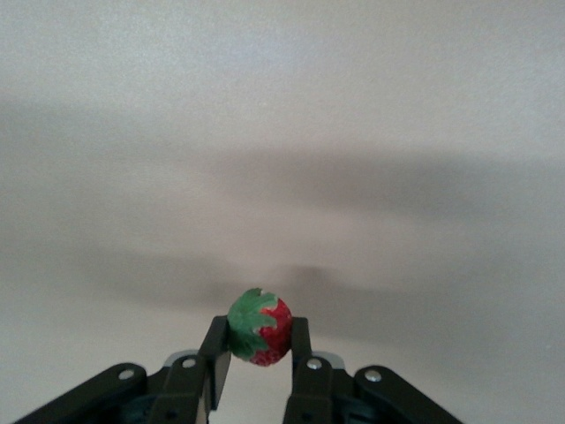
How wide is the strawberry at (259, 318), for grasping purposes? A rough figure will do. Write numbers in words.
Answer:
Three centimetres.
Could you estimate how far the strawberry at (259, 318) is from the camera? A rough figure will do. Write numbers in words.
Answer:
Fifteen centimetres.
